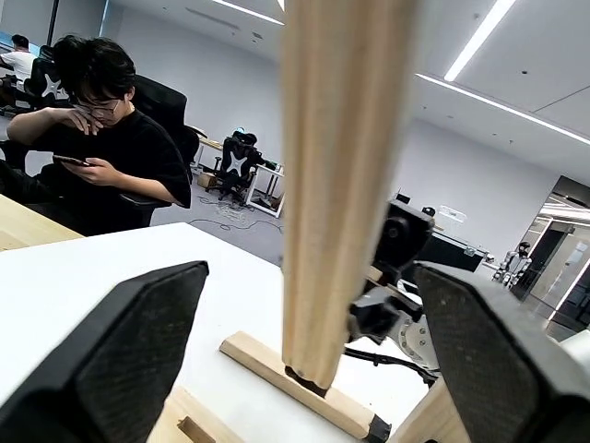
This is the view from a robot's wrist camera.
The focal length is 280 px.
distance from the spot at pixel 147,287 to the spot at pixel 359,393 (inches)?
16.7 in.
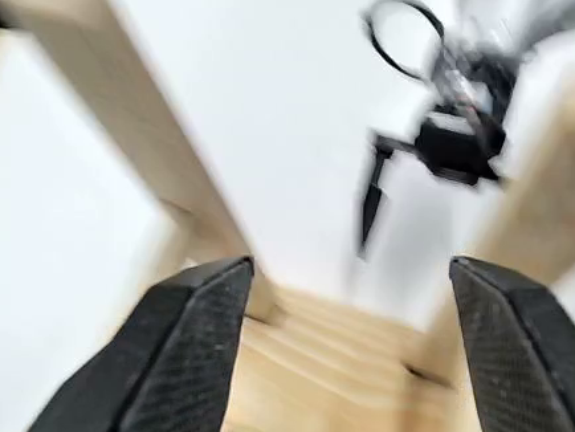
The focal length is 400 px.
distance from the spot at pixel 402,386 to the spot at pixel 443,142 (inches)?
6.7 in.
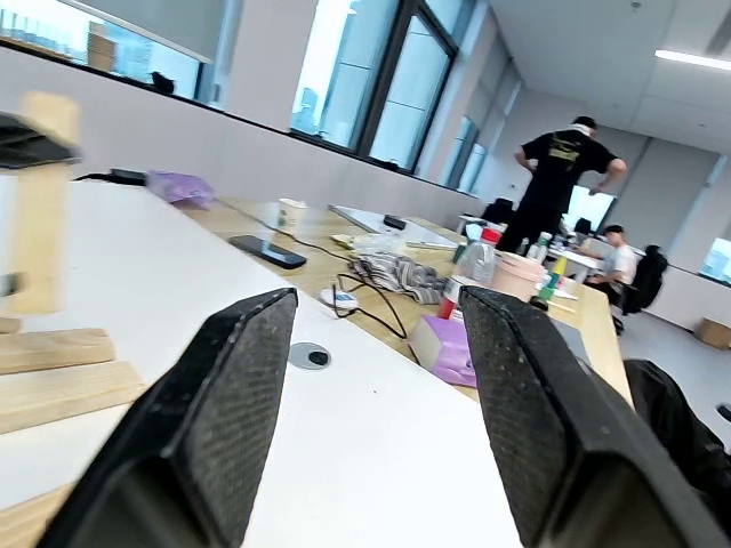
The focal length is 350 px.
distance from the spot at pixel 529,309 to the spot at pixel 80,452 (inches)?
13.1 in.
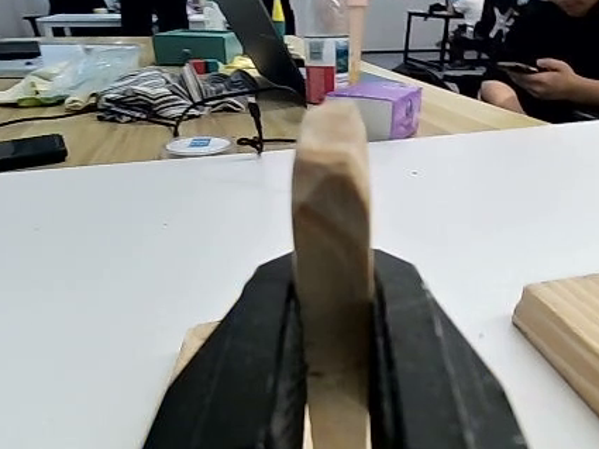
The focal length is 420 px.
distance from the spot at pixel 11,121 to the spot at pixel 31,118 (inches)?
0.8 in.
